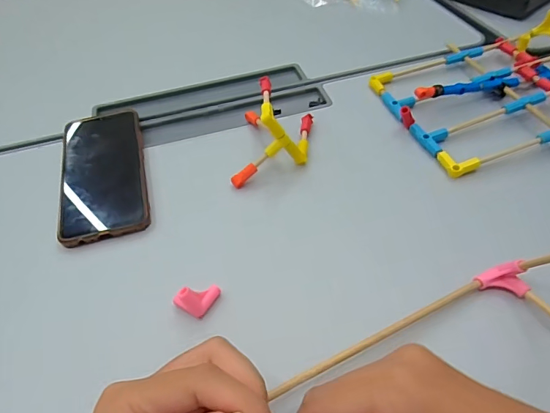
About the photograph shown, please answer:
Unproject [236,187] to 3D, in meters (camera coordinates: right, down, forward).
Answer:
(-0.034, -0.017, 0.371)

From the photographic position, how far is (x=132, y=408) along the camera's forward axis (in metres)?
0.174

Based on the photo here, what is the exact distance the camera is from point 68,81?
60.6 centimetres

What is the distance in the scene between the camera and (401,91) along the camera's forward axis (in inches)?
19.06

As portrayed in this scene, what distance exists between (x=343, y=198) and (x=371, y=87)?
0.158 meters

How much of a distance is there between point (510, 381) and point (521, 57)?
0.350 metres

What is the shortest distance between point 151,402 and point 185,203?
0.211m

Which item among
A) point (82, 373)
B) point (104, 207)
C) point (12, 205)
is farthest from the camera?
point (82, 373)

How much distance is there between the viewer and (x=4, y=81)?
55.4cm

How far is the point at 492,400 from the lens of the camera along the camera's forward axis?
18.9 centimetres

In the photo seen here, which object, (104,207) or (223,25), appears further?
(223,25)

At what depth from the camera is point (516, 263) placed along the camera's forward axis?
0.289 metres

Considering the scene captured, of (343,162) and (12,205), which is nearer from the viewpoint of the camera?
(343,162)

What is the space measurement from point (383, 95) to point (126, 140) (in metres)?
0.268

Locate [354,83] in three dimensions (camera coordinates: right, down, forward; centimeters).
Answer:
(8.5, -13.4, 46.3)

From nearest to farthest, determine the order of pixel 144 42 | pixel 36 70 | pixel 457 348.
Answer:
pixel 457 348 → pixel 36 70 → pixel 144 42

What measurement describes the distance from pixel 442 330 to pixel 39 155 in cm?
46.0

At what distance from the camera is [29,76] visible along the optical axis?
1.897ft

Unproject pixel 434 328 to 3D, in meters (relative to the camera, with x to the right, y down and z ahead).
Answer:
(0.103, 0.080, 0.282)

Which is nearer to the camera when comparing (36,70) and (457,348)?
(457,348)

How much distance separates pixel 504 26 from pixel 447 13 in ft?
0.236

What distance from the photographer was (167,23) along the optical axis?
66.3cm

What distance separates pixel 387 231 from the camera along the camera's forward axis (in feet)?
1.146
